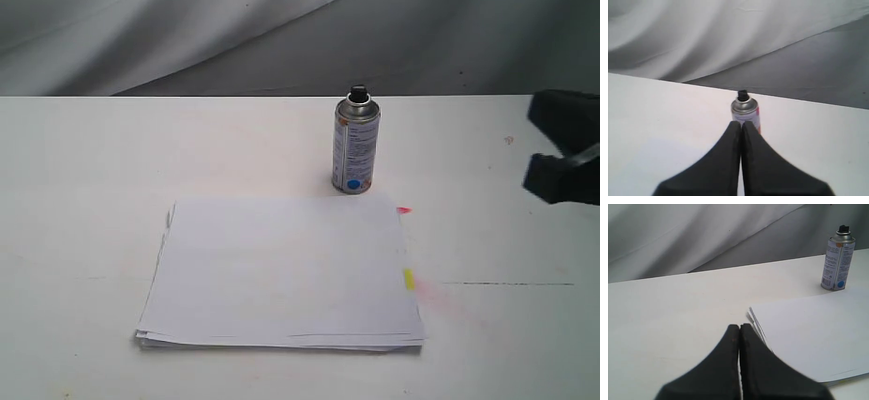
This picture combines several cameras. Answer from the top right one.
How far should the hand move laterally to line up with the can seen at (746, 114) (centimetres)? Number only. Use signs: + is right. 1.7
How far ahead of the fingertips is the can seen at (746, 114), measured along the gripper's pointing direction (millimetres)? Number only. 251
